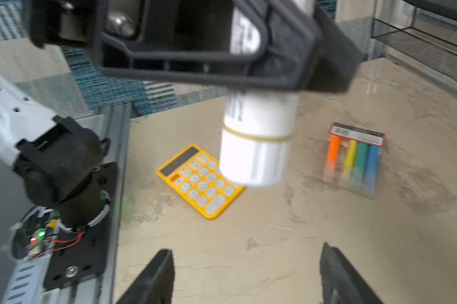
To touch the marker pack located at 354,158 and then the white tube located at 258,138, should the gripper travel to the left or right?
=> left
If pixel size alone were used to judge real size, would that method overestimate or underestimate the white tube located at 258,138 relative to the marker pack located at 354,158?
=> overestimate
To push the marker pack located at 354,158 closer to the white tube located at 258,138, which way in the camera image should the gripper shove it, right or left?
=> left
